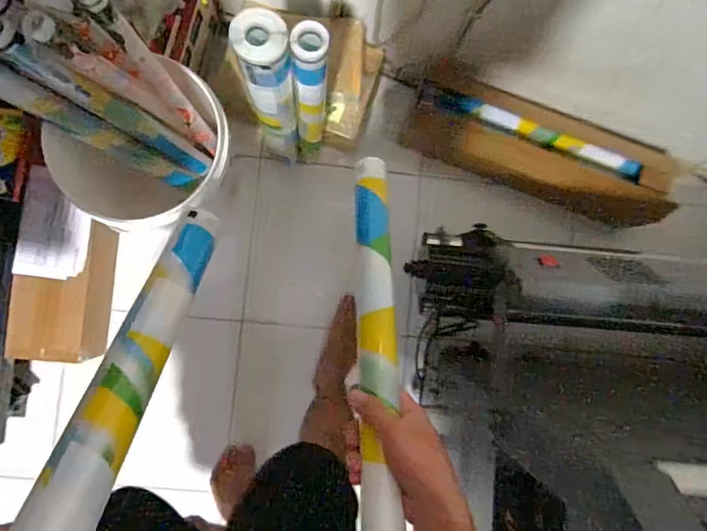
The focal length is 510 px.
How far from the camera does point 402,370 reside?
1233mm

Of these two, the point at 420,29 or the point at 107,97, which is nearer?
the point at 107,97

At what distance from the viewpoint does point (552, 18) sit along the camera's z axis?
102.2 centimetres

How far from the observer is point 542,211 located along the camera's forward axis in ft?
4.175

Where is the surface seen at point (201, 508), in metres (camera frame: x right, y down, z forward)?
(-0.338, 0.539, 1.160)

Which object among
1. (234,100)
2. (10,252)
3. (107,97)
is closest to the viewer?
(107,97)

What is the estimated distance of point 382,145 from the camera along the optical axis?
1.286 metres

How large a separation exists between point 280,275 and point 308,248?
9.4 centimetres

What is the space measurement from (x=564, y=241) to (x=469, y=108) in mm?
401

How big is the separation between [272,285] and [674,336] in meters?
0.854

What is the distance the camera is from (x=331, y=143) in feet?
3.936

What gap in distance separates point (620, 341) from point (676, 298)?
9.8cm

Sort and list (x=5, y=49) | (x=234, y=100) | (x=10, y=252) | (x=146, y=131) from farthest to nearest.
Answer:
(x=234, y=100) → (x=10, y=252) → (x=146, y=131) → (x=5, y=49)

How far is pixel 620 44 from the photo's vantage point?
3.332 feet

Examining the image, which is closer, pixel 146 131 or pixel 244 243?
pixel 146 131

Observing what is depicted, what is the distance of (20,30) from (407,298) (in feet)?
2.971

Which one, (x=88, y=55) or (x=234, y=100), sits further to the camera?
(x=234, y=100)

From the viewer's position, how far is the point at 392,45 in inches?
45.20

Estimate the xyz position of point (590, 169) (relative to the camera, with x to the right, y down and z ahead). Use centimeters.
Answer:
(55.1, -22.4, 119.6)

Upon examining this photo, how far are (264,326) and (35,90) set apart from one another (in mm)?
682

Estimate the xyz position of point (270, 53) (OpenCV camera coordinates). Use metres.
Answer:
(-0.110, -0.279, 0.668)

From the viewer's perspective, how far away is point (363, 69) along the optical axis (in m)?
1.088

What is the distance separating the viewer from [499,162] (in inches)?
49.42
